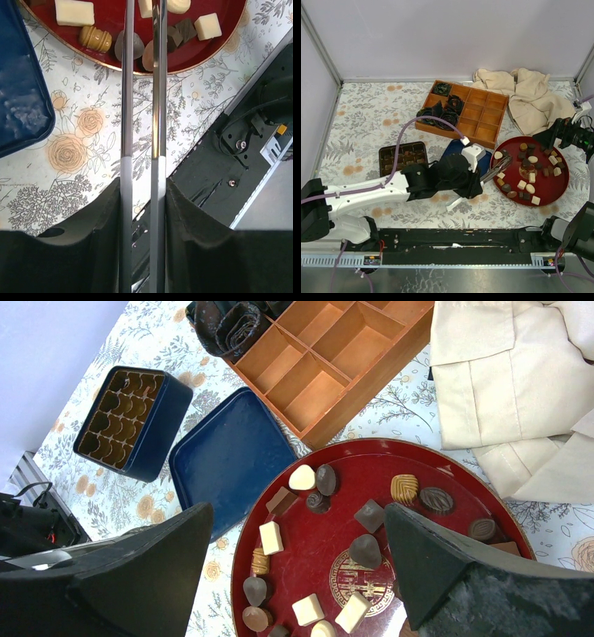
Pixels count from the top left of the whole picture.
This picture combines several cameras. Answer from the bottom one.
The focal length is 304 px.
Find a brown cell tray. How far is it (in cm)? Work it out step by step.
Location: (133, 417)
Endpoints: (98, 461), (138, 372)
Size in pixels = √((138 - 98)² + (461 - 372)²) = 98 px
Physical size ≈ 17.3 cm
Distance = focal length × physical size / size in pixels = 304 × 17.3 / 98 = 53.7 cm
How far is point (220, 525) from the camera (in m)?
0.420
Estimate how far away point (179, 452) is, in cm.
50.4
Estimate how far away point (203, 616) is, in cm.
39.2
